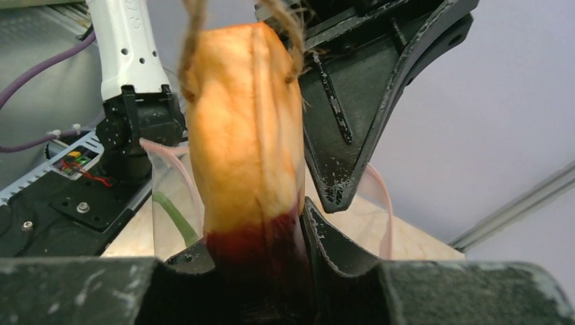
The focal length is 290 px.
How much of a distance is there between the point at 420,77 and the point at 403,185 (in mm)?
274

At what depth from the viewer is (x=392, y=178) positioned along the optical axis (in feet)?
2.380

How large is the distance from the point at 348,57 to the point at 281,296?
0.112 m

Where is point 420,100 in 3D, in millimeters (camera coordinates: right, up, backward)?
(276, 133, -605)

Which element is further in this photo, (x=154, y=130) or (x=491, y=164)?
(x=491, y=164)

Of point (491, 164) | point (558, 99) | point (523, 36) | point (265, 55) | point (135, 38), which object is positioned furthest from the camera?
point (491, 164)

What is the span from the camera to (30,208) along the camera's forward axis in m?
0.334

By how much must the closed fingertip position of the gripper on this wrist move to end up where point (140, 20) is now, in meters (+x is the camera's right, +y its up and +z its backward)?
(-0.166, 0.187, -0.187)

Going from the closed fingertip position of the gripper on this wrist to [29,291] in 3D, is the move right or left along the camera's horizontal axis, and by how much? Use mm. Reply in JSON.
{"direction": "left", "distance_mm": 24}

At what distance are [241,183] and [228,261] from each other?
0.068ft

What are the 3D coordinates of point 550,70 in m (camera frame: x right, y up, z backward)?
(0.479, 0.172, -0.528)

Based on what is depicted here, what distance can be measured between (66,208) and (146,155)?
109 mm

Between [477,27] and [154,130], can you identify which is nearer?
[154,130]

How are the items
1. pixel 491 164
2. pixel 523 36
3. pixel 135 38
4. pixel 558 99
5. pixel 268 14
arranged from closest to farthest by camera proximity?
pixel 268 14 → pixel 135 38 → pixel 523 36 → pixel 558 99 → pixel 491 164

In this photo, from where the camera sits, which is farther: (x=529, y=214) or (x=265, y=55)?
(x=529, y=214)

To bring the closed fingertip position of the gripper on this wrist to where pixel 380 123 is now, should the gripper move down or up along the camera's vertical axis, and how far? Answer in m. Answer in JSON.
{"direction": "up", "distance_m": 0.040}

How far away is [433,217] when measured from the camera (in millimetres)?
771

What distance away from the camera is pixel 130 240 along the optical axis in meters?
0.373

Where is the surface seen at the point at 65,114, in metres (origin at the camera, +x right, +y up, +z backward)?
(-0.347, 0.078, -0.452)

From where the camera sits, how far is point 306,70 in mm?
148

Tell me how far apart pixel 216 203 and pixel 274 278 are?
0.089 ft

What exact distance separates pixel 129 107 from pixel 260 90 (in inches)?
11.90

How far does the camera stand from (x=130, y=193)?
40.6cm

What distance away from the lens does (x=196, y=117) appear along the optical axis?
77 millimetres

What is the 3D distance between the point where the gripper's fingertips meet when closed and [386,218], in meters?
0.598

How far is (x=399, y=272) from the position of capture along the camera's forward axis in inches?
1.35

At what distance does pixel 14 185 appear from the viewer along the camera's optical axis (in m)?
0.347
